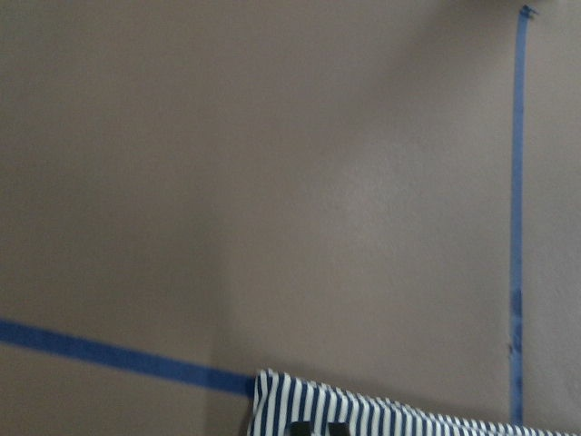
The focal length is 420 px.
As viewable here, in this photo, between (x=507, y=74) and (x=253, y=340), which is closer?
(x=253, y=340)

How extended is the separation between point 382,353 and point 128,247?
0.502 ft

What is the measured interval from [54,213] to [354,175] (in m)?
0.174

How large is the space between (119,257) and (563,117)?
35.3cm

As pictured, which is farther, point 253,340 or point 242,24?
point 242,24

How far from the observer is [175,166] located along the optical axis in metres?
0.242

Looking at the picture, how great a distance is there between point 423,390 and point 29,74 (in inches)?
11.24

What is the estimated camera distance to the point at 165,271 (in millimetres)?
224

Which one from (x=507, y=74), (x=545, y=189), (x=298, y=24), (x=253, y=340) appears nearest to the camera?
(x=253, y=340)

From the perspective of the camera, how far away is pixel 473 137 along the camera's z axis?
31.1 centimetres

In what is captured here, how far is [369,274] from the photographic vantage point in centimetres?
25.4

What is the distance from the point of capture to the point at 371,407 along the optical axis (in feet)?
0.740

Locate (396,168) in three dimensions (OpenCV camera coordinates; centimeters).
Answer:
(7.1, -3.5, 28.4)

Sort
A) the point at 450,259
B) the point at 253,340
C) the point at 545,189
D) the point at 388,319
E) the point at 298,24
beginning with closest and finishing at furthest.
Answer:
the point at 253,340 → the point at 388,319 → the point at 450,259 → the point at 298,24 → the point at 545,189

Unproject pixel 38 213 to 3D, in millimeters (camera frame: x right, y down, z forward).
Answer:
(-129, -4, 216)

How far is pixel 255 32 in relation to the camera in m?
0.283

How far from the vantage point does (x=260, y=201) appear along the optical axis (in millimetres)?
249

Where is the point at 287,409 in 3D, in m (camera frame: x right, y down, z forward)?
(-0.002, 0.096, 0.215)

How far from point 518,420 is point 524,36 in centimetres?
30.3

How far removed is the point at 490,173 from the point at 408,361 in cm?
15.1

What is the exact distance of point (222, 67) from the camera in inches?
10.58

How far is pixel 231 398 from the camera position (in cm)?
21.5

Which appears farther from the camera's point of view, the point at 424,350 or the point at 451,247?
the point at 451,247
